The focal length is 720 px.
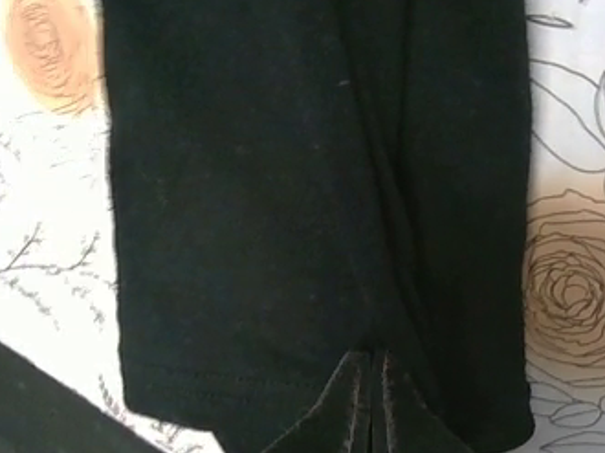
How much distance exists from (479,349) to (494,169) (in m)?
0.04

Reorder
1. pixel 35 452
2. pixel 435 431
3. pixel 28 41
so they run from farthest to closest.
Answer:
1. pixel 35 452
2. pixel 28 41
3. pixel 435 431

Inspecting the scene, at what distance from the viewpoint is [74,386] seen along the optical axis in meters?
0.24

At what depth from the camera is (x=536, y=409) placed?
0.462ft

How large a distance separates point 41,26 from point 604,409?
16.5 cm

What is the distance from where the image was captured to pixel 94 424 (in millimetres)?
246

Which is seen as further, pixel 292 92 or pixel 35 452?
pixel 35 452

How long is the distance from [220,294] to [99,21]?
0.07 metres

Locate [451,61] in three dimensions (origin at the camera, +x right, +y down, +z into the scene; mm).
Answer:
(27, -29, 129)

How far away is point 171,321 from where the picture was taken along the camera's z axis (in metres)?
0.20

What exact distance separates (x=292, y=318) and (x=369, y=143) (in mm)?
49

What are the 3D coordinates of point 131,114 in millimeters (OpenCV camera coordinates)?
(-41, -27, 183)

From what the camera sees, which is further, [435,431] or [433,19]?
[433,19]

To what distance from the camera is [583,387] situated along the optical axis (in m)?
0.13

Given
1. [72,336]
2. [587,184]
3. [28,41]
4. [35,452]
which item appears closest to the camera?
[587,184]

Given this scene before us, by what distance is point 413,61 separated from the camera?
13.3 centimetres

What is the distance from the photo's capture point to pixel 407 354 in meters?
0.15

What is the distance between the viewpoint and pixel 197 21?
16.1 centimetres

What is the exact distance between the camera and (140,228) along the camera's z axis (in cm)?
19.4

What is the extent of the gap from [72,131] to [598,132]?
13.9 cm

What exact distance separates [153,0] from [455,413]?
0.11 m

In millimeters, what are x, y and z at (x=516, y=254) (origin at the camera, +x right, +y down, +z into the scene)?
(40, 5, 132)

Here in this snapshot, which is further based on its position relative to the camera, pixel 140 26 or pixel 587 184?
pixel 140 26
